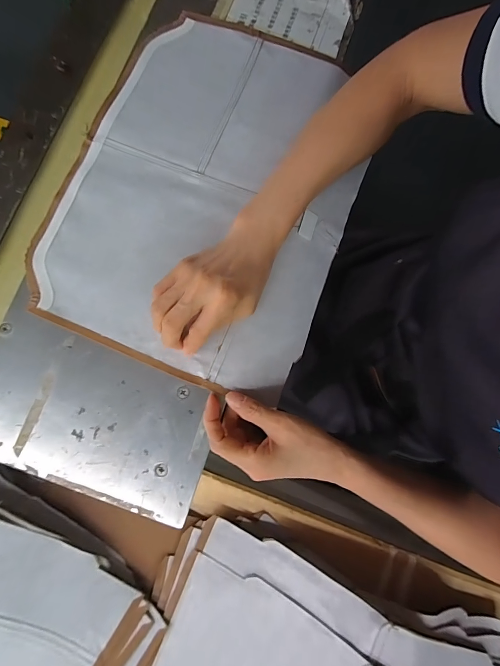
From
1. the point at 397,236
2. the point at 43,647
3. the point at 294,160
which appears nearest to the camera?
the point at 294,160

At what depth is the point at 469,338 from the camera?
0.275 metres

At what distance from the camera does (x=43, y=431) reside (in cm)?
33.3

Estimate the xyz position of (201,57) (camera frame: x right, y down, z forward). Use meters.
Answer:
(-0.056, -0.321, 0.362)

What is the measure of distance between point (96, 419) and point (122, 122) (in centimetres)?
32.6

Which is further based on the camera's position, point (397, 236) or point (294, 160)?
point (397, 236)

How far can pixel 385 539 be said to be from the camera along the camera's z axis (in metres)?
0.442

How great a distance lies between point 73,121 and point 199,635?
592 millimetres

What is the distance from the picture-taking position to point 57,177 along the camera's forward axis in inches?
14.16

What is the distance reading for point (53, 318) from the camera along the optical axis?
342 mm

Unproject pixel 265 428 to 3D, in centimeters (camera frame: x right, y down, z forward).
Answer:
(1.4, 8.6, 31.0)

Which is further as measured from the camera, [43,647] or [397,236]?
[397,236]

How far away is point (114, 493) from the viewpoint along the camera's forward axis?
1.069 ft

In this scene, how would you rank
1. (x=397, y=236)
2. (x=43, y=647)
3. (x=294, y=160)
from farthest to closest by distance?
(x=397, y=236)
(x=43, y=647)
(x=294, y=160)

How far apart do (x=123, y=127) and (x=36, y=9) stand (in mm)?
1198

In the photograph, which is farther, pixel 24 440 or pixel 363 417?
pixel 363 417

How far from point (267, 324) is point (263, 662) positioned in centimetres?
36.1

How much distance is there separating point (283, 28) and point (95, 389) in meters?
0.476

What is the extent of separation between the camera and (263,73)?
1.196 ft

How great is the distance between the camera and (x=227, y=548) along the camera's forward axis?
412 millimetres

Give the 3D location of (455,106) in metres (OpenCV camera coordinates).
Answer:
(0.180, -0.199, 0.271)

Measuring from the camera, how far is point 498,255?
241 millimetres

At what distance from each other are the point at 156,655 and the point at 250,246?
0.458 meters
